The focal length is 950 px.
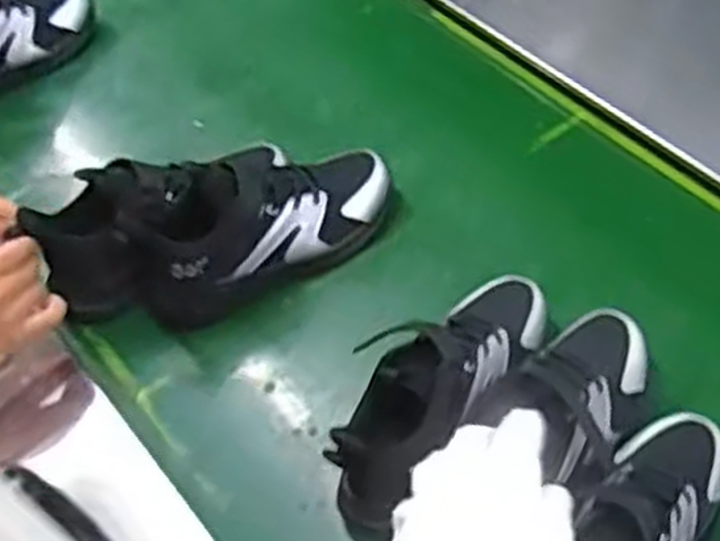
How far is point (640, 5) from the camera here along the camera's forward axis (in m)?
1.07

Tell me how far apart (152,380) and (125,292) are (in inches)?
3.88

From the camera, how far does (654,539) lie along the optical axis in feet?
1.98

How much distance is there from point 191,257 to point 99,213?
104 mm

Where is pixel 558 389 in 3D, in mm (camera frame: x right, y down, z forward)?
(147, 88, 690)

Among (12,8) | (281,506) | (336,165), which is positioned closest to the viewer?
(281,506)

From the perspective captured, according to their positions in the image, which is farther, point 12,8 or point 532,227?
point 12,8

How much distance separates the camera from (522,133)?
102.8 centimetres

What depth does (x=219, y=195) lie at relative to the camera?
0.90m

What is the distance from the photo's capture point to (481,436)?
19.42 inches

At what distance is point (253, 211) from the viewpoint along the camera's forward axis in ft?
3.00

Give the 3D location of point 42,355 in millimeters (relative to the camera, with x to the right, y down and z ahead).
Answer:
(-284, 81, 939)

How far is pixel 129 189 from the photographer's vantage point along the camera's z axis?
3.125 ft

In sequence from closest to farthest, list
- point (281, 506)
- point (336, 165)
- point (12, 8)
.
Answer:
1. point (281, 506)
2. point (336, 165)
3. point (12, 8)

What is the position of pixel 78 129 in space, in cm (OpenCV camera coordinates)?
(-33.6, -16.8, 128.0)

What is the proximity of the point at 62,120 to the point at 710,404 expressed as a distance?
2.891 ft

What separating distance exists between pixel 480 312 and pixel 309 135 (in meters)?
0.39

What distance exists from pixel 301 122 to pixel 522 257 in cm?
33.0

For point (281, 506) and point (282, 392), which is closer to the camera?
point (281, 506)

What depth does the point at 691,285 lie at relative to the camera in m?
0.86

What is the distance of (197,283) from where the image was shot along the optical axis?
0.92 metres

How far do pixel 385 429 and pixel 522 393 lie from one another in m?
0.11
